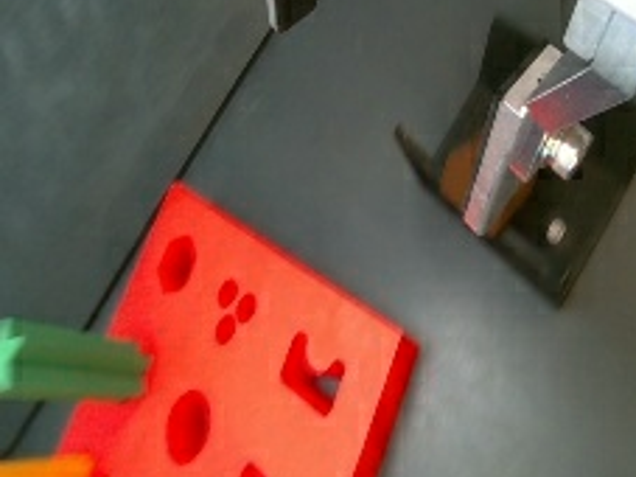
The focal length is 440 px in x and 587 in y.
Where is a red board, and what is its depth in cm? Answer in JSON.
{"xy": [270, 405], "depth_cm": 29.4}
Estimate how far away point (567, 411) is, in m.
0.272
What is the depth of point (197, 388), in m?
0.319
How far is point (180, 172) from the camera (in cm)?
45.2
